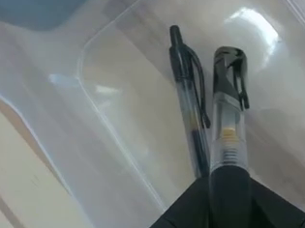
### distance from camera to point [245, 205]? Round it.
0.08m

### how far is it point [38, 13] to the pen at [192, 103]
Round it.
0.10m

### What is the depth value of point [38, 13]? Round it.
0.19m

